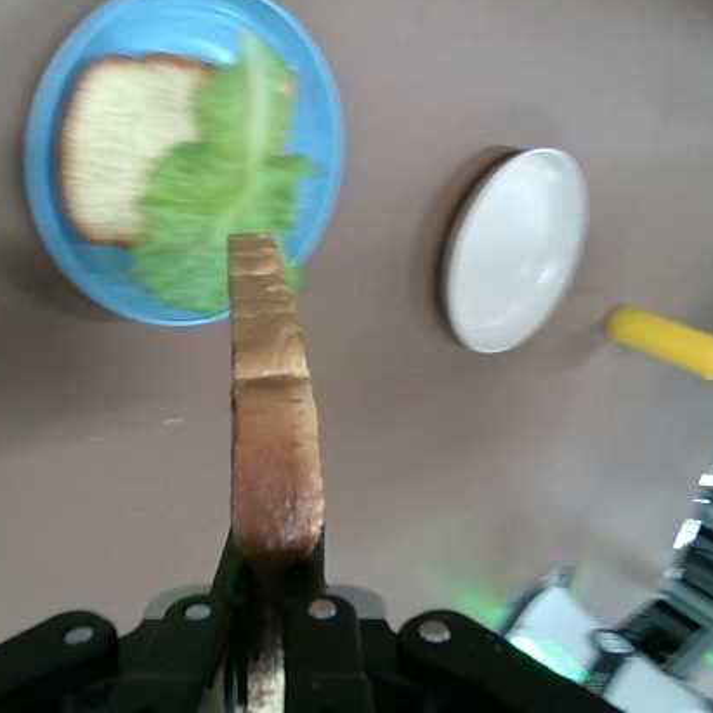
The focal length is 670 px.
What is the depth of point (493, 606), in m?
0.942
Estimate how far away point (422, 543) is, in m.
0.750
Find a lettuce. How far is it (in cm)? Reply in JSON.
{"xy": [221, 184], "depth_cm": 38.0}
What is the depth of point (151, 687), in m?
0.090
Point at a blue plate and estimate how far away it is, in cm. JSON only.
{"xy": [195, 18], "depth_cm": 37.2}
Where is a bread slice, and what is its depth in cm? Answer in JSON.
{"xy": [132, 106], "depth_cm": 35.2}
